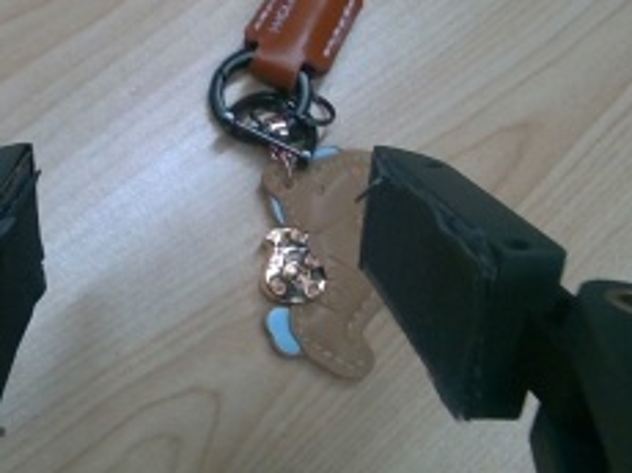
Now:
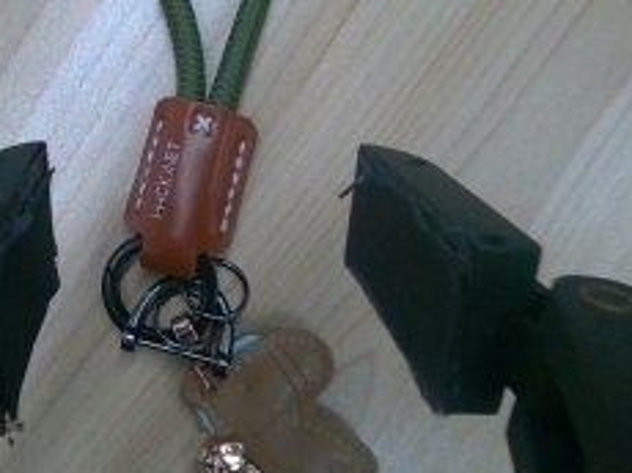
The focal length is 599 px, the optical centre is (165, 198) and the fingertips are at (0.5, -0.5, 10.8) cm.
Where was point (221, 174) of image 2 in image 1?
[332, 13]
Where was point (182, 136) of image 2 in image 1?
out of view
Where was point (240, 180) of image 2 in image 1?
[345, 25]
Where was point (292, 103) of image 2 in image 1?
[392, 0]
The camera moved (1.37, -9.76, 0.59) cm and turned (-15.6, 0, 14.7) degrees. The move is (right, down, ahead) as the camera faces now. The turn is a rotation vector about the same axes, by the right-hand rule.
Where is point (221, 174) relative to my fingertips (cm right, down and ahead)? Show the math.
In image 1: (332, 13)
Lens distortion: small
Corrected for the turn = (332, 13) rotated by (15.6, 0, -14.7) degrees = (273, -230)
Shift in y = -230 - 174 = -404 px
Pixels from centre = -230 - 198 = -428 px
Depth = (focal length × move down - pixels from centre × move ahead) / shift = (599 × (-9.76) - (-428) × 0.59) / (-404) = (-5846.24 - (-252.52)) / (-404) = -5593.72 / (-404) = 13.8 cm
Right of the camera = (x - centre x) × depth / focal length = (221 - 165) × 13.8 / 599 = 1.3 cm
Down from the camera = (y - centre y) × depth / focal length = (174 - 198) × 13.8 / 599 = -0.6 cm
Offset = (right, down, depth) - fingertips = (1.3, -0.6, 13.8) - (0.5, -0.5, 10.8) = (0.8, -0.1, 3.0) cm
Is that point where the fingertips would close? no
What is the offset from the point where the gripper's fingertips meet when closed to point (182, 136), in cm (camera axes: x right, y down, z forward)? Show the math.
In image 1: out of view, so can't triangulate
Estimated depth ≈ 13.8 cm
Right of the camera = (x - centre x) × depth / focal length = (182 - 165) × 13.8 / 599 = 0.4 cm
Down from the camera = (y - centre y) × depth / focal length = (136 - 198) × 13.8 / 599 = -1.4 cm
Offset = (right, down, depth) - fingertips = (0.4, -1.4, 13.8) - (0.5, -0.5, 10.8) = (-0.1, -0.9, 3.0) cm
Is that point where the fingertips would close? no
